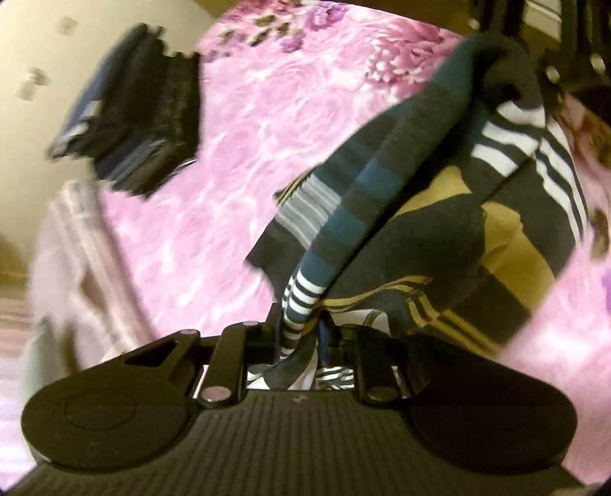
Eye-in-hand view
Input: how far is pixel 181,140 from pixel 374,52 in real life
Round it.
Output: 37 cm
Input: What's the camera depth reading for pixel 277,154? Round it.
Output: 39 cm
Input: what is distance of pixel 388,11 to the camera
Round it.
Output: 33 cm
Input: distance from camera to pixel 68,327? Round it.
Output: 40 cm
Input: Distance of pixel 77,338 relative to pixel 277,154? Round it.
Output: 50 cm
